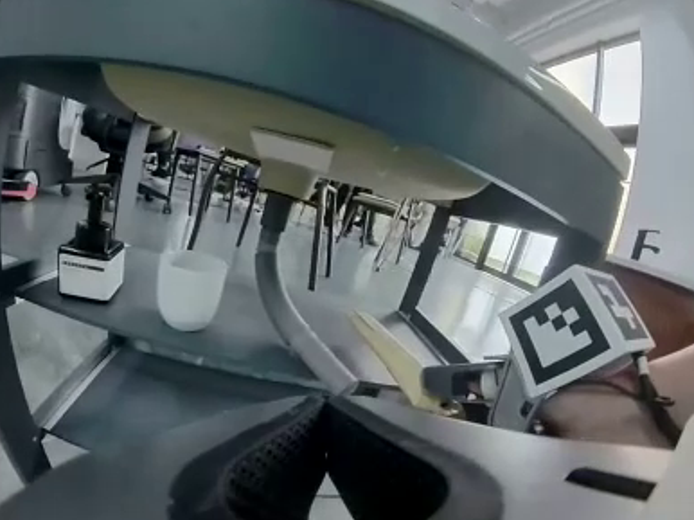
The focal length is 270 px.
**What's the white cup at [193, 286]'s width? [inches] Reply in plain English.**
The breadth of the white cup at [193, 286] is about 2.9 in.

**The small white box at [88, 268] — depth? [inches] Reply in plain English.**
The estimated depth of the small white box at [88, 268] from the camera is 10.4 in.

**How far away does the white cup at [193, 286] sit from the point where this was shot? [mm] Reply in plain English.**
From where the picture was taken, the white cup at [193, 286] is about 284 mm away.

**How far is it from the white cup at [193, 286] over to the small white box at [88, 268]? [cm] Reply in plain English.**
From the white cup at [193, 286] to the small white box at [88, 268] it is 13.5 cm.

